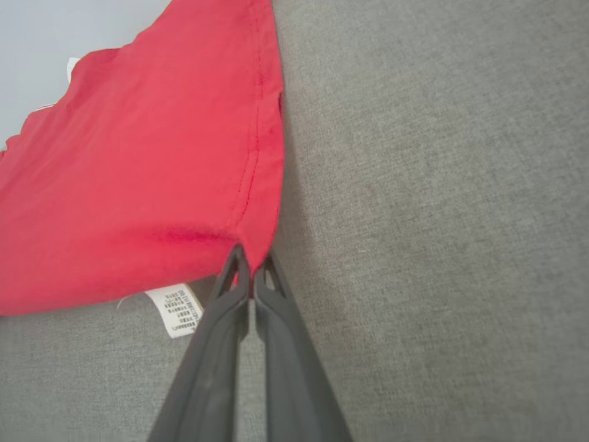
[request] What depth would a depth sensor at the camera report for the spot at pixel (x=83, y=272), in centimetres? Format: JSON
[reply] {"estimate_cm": 15.9}
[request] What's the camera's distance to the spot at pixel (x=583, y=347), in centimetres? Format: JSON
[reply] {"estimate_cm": 8.8}
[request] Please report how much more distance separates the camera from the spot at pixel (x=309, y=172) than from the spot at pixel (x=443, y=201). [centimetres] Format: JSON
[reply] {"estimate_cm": 2.5}
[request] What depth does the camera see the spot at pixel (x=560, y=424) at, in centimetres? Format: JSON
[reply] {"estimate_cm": 8.4}
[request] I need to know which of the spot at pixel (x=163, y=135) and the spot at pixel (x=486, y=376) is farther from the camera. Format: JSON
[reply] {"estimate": "spot at pixel (x=163, y=135)"}
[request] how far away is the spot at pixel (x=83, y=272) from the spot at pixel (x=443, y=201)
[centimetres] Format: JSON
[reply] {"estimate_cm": 18.4}
